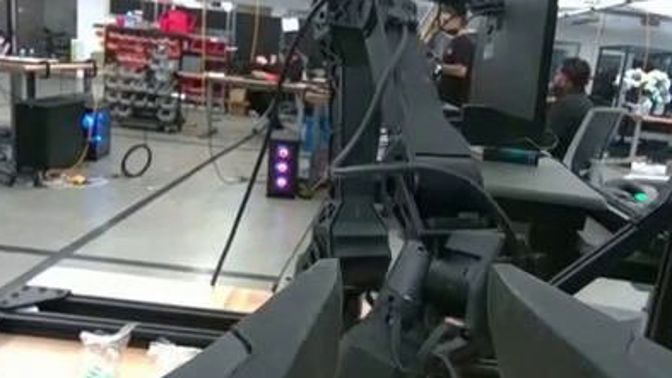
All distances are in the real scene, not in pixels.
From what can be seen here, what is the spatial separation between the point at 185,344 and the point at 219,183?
362.4 cm

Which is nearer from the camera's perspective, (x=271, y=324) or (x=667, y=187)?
(x=271, y=324)

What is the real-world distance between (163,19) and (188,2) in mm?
257

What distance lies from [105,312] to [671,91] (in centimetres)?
461.4

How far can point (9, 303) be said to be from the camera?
636 mm

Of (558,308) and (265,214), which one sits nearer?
(558,308)

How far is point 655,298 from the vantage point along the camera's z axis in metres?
0.57

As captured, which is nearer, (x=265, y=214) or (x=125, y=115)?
(x=265, y=214)

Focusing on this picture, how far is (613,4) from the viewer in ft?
13.27

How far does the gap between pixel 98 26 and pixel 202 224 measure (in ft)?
7.70

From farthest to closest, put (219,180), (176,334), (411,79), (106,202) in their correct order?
(219,180), (106,202), (176,334), (411,79)

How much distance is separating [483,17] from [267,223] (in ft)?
8.04

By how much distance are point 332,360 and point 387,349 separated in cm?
27.6

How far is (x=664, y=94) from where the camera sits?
13.476 feet

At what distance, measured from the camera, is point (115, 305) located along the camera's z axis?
2.154 feet

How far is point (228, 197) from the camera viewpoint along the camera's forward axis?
3841 millimetres

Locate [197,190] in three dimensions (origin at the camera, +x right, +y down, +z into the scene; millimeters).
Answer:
(-957, 12, 3909)

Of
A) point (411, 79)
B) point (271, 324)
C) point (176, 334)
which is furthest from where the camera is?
point (176, 334)

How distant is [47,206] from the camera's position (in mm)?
3361

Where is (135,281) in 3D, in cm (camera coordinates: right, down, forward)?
(-26.2, 12.1, 74.1)

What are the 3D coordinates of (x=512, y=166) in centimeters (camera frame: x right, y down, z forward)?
(35.2, -4.4, 108.6)

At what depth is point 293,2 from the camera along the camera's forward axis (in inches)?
186.58

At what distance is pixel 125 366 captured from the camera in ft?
1.87
